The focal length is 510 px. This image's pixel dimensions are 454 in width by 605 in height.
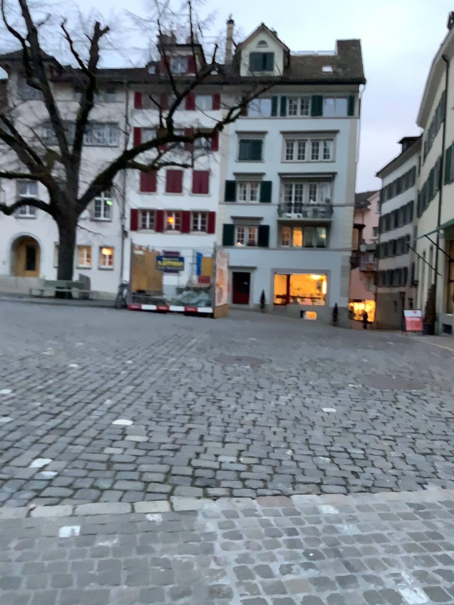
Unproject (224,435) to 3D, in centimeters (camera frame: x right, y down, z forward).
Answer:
(-1, 114, 413)

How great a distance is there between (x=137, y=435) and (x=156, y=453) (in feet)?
1.42

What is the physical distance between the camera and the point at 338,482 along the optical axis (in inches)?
128

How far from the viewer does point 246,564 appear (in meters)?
2.22

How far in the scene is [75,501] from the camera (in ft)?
9.13

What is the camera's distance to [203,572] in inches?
85.2

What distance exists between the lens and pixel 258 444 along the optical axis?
394cm

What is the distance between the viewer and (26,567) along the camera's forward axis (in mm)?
2111

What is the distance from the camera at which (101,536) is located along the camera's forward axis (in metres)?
2.40

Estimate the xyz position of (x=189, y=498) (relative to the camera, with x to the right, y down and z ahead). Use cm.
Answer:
(-21, 116, 289)

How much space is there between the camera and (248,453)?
12.2ft

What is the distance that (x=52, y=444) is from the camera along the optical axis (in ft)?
12.1

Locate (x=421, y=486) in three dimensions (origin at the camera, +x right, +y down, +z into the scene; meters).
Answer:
(1.25, 1.22, 3.24)

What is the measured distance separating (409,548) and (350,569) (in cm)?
40
